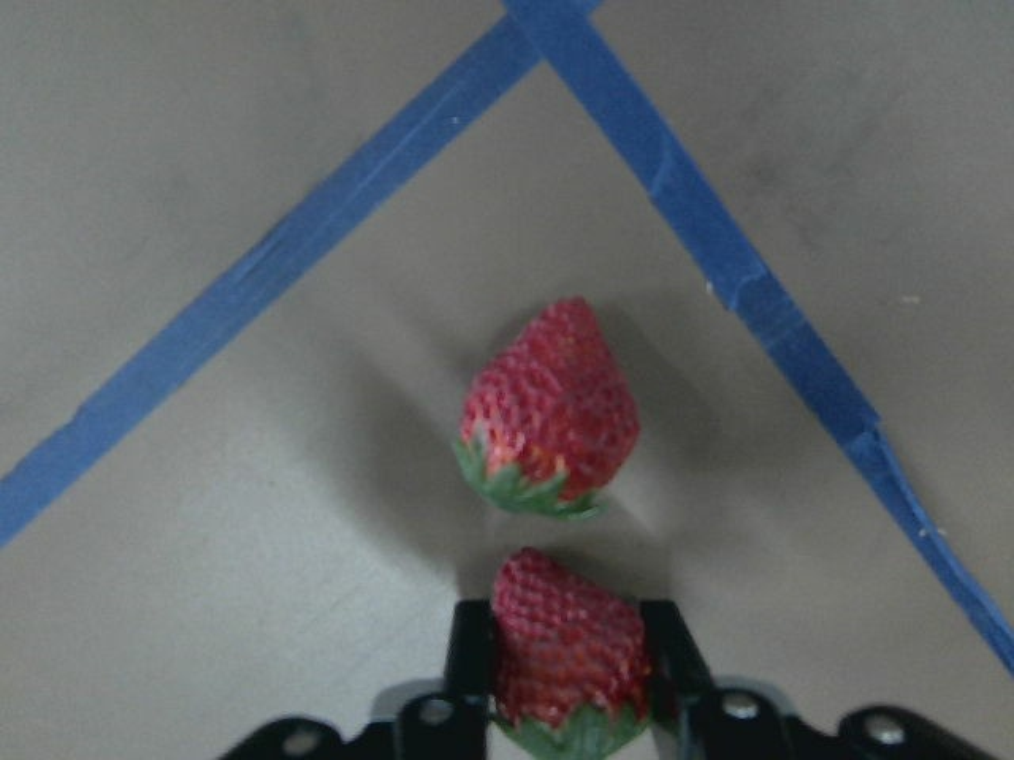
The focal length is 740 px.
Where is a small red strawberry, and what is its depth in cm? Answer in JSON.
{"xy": [550, 428], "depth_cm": 12.0}
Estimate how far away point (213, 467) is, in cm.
14.7
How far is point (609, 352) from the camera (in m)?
0.133
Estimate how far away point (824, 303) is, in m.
0.143
